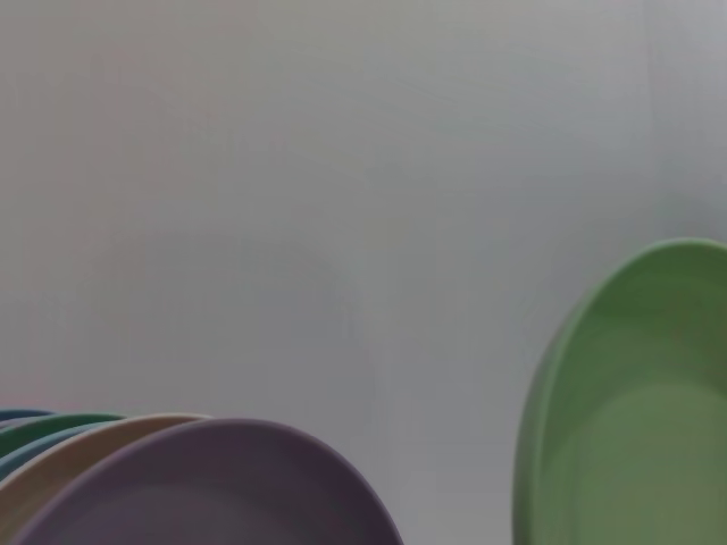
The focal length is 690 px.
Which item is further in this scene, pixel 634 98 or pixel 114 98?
pixel 634 98

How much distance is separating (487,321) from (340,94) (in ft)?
0.675

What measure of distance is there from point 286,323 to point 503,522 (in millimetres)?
234

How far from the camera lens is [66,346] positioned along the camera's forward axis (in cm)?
37.7

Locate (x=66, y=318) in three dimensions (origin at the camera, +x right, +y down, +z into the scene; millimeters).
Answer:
(-157, 23, 379)

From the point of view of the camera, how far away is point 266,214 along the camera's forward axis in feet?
1.474

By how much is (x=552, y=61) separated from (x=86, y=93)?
40.1 centimetres

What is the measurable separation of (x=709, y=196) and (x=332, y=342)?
0.478 metres

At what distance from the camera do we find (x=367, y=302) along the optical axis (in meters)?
0.481

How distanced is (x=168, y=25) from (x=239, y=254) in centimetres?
14.6

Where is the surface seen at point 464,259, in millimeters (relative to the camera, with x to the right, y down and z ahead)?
(83, -12, 533)

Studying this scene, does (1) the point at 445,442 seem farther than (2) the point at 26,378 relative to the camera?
Yes

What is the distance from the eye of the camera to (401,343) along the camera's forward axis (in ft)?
1.615

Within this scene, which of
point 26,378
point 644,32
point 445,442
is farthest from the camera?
point 644,32

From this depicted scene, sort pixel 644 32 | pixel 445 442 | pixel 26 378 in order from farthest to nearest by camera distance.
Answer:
pixel 644 32, pixel 445 442, pixel 26 378

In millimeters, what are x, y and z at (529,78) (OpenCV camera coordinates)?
(149, -169, 596)

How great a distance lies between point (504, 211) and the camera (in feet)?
1.847

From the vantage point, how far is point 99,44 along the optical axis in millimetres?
403

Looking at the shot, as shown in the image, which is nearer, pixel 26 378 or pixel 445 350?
pixel 26 378

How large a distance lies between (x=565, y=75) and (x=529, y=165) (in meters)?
0.101

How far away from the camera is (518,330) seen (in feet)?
1.822

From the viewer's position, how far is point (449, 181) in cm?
53.6

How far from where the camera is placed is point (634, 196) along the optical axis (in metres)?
0.656
